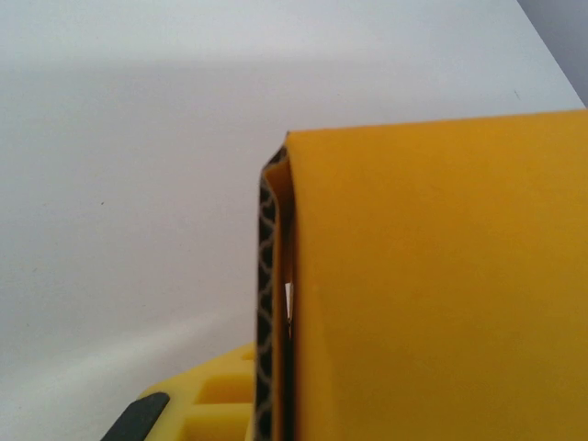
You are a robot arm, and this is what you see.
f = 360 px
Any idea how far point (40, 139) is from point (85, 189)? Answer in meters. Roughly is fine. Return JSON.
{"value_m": 0.04}

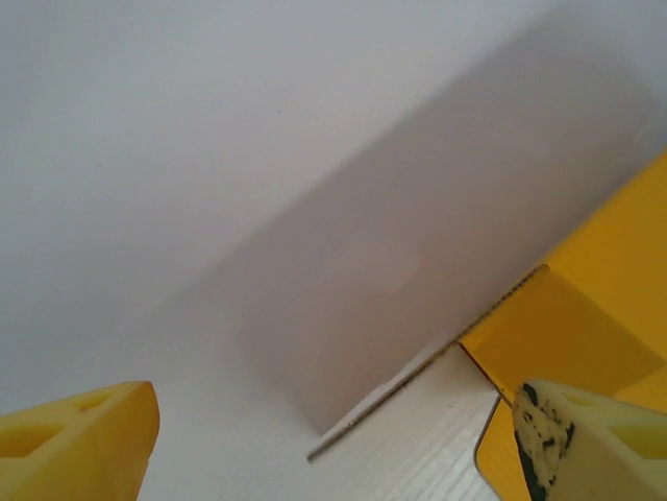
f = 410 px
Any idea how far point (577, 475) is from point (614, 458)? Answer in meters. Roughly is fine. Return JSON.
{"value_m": 0.01}

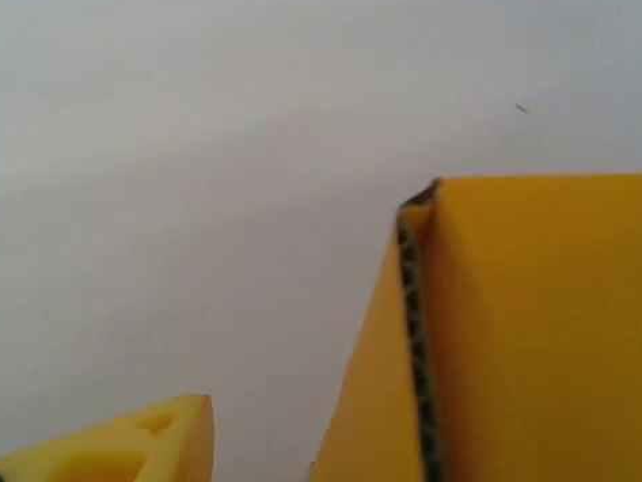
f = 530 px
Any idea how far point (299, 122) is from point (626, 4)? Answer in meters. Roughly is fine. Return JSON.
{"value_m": 0.20}

